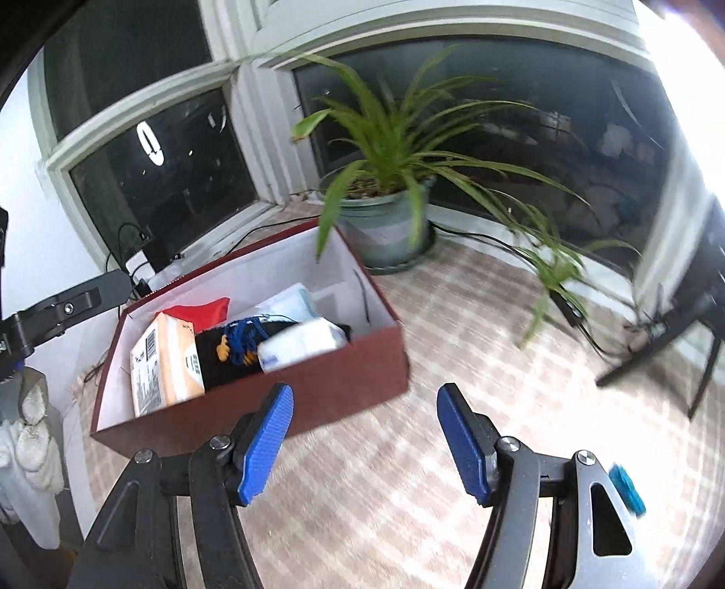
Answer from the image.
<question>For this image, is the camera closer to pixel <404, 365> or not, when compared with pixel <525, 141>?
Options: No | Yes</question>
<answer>Yes</answer>
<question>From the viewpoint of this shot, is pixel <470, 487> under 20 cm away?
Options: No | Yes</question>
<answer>Yes</answer>
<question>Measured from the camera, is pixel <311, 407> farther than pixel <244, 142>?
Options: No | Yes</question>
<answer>No</answer>
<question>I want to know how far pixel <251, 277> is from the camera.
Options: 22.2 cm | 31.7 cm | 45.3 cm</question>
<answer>31.7 cm</answer>
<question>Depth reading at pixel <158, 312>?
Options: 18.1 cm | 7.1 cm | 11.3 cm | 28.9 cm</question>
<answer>28.9 cm</answer>
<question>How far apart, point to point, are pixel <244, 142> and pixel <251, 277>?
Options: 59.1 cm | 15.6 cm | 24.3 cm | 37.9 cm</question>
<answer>37.9 cm</answer>
